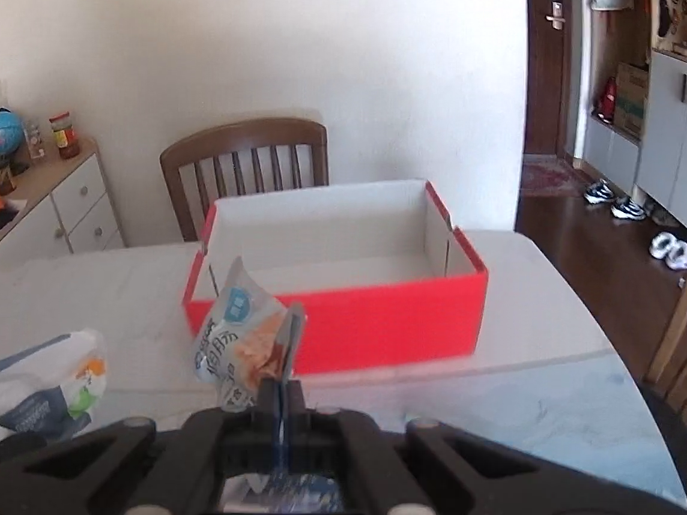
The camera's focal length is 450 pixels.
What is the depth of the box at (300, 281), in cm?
42.3
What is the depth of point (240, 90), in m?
1.149
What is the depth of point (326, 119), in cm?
118.7
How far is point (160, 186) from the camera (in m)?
1.329
